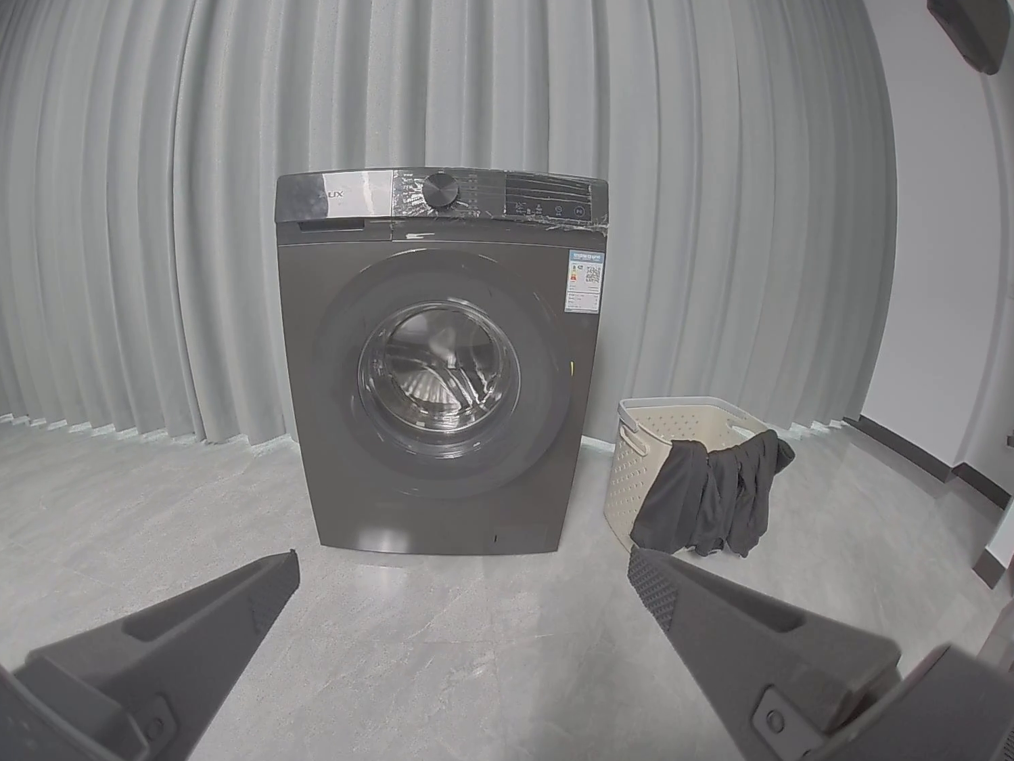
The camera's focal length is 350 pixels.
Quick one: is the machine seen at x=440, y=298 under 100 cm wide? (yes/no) Yes.
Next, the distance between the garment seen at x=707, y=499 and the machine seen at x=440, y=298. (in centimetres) 72.1 cm.
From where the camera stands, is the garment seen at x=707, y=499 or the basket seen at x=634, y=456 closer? The garment.
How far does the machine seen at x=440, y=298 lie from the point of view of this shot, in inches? 23.1 in.
